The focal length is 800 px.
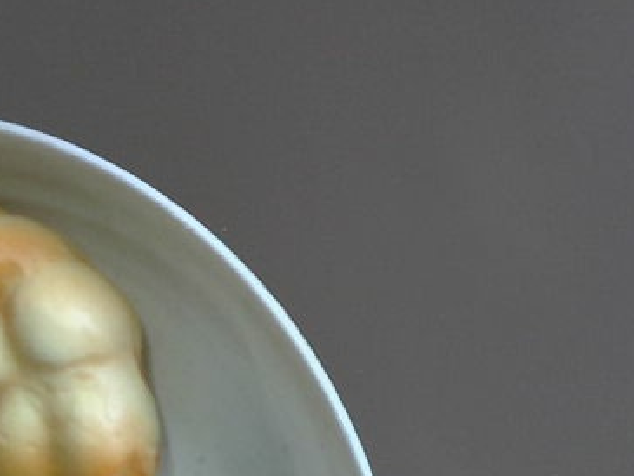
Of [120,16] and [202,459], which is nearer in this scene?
[202,459]

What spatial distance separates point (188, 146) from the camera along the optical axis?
35.0cm

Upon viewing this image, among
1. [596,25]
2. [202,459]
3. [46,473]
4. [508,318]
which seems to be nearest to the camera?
[46,473]

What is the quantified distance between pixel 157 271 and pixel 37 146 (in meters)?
0.037

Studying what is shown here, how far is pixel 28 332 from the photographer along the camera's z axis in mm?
159

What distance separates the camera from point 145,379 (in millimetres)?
172

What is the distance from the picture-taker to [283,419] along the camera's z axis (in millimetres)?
172

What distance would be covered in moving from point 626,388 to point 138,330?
231mm

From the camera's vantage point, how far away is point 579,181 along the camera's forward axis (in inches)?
12.67

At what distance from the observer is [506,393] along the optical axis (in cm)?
34.0

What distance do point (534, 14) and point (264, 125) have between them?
11.9cm

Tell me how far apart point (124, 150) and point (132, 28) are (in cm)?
5.3

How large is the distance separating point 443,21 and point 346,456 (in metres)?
0.206

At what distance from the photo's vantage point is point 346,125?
0.336m

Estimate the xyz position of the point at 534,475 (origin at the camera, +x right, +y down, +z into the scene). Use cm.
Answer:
(9.2, 10.0, 34.3)

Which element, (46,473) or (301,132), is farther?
(301,132)

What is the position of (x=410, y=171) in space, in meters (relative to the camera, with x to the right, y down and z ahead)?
(0.039, -0.028, 0.334)

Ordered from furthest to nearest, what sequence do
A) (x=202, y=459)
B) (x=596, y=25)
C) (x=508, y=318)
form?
(x=508, y=318), (x=596, y=25), (x=202, y=459)

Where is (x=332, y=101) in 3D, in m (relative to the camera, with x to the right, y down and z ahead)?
(0.007, -0.057, 0.335)

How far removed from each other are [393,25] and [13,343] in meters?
0.218

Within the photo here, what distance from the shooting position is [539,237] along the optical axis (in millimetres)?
328

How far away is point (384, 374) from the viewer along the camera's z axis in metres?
0.348

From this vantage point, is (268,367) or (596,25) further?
(596,25)
